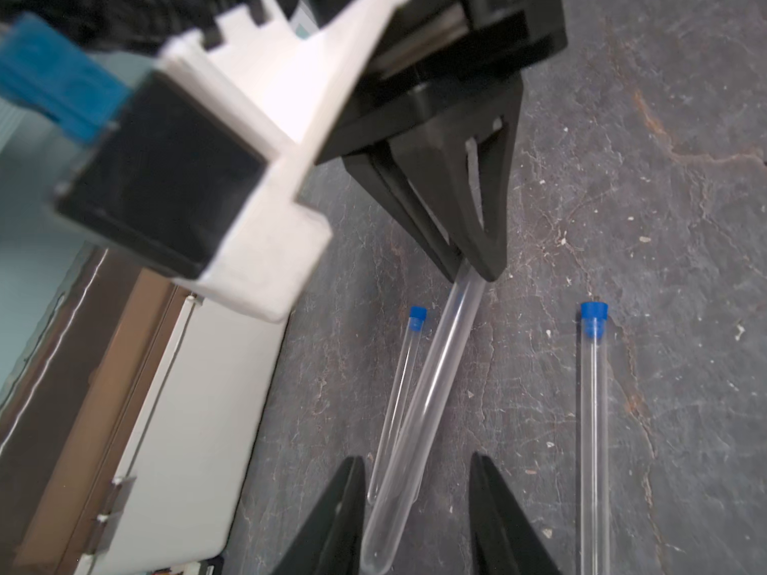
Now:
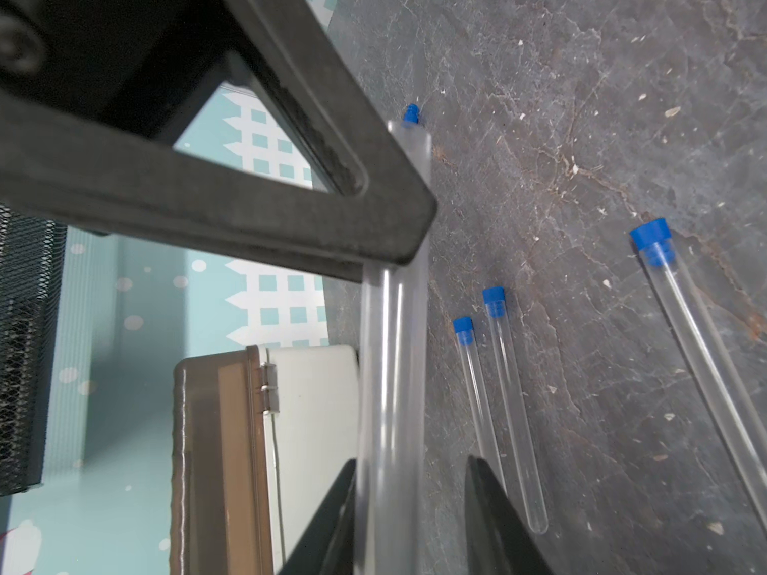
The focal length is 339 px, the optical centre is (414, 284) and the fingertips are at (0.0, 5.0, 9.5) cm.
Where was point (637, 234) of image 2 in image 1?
[585, 307]
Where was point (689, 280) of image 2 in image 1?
[605, 355]
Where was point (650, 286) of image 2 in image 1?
[578, 348]
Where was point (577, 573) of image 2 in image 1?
[423, 544]
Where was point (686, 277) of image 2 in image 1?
[604, 352]
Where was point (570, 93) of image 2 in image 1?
[585, 187]
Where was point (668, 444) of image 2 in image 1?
[540, 464]
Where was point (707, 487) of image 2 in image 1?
[554, 503]
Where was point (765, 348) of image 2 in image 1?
[632, 420]
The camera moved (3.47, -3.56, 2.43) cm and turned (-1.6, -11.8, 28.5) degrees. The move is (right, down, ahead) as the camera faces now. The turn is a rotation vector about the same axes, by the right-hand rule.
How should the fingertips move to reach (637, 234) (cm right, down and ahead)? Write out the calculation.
Match in image 1: (585, 307)
Lens distortion: small, but non-square pixels can throw off triangulation
Depth ≈ 17.6 cm
Right of the camera ≈ 11.5 cm
Down from the camera ≈ -2.4 cm
Offset = (right, down, depth) - fingertips = (11.5, -2.4, 17.6) - (0.0, 5.0, 9.5) = (11.5, -7.4, 8.1) cm
Between the fingers? no
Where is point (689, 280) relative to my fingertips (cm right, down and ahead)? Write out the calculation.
Match in image 1: (605, 355)
Lens distortion: small, but non-square pixels can throw off triangulation
Depth ≈ 16.7 cm
Right of the camera = (x - centre x) * depth / focal length = (689 - 414) * 16.7 / 339 = 13.5 cm
Down from the camera = (y - centre y) * depth / focal length = (280 - 284) * 16.7 / 339 = -0.2 cm
Offset = (right, down, depth) - fingertips = (13.5, -0.2, 16.7) - (0.0, 5.0, 9.5) = (13.5, -5.2, 7.2) cm
Between the fingers? no
